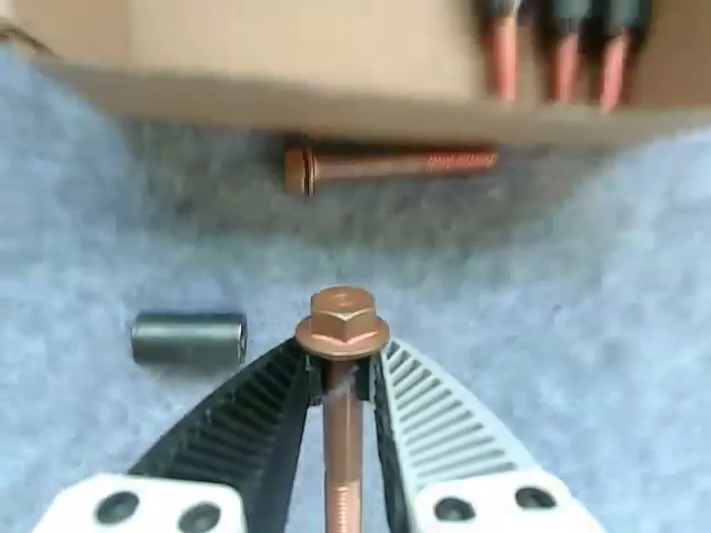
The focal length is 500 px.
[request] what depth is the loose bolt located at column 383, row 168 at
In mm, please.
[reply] 165 mm
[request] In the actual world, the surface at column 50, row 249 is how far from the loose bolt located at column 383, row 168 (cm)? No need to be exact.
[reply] 11 cm
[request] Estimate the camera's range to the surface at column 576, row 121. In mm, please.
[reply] 128 mm
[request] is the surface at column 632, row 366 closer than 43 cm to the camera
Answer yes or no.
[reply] yes
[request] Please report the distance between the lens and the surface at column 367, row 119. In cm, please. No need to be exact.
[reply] 13 cm
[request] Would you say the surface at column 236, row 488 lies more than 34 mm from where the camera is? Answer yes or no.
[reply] yes
